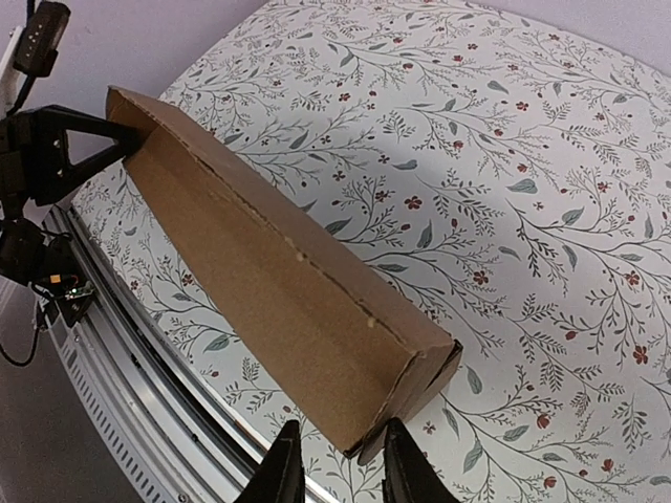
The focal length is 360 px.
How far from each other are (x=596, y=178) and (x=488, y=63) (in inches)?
8.83

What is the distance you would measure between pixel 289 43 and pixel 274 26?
99 mm

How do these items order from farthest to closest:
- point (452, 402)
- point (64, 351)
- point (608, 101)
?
point (64, 351) > point (608, 101) > point (452, 402)

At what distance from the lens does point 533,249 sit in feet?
1.01

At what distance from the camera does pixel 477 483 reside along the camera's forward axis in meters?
0.24

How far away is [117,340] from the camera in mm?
390

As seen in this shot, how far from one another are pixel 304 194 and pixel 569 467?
38.8 centimetres

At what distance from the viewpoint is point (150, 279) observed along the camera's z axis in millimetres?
415

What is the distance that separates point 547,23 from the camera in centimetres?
44.0

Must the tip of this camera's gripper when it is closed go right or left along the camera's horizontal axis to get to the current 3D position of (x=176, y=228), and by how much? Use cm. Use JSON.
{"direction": "left", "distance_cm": 9.5}

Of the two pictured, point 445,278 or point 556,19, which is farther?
point 556,19

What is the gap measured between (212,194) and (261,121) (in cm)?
33.3

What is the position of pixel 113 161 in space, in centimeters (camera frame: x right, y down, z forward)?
(-16.6, -6.5, 22.5)

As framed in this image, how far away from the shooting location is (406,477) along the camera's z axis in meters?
0.06

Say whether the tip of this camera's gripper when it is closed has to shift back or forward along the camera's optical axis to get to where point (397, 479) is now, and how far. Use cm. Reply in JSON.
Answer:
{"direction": "back", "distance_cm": 2.5}

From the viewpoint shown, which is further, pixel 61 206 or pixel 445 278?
pixel 61 206

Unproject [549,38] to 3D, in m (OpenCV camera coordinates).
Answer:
(0.333, -0.330, 0.422)

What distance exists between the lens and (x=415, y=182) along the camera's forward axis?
373 millimetres

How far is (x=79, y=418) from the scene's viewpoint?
35.6 cm

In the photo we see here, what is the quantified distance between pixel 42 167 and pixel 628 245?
0.51m

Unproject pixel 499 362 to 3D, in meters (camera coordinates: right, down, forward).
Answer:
(0.141, 0.097, 0.277)

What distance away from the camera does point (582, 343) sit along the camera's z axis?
260 mm

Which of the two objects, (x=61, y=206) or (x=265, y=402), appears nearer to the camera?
(x=265, y=402)

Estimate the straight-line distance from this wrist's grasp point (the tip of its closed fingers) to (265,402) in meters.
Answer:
0.25

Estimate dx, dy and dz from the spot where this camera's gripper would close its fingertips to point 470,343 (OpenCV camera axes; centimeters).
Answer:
(11.6, 2.9, 19.8)

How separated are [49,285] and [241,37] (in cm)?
58.2

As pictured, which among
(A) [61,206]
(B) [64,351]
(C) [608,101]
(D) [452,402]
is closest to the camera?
(D) [452,402]
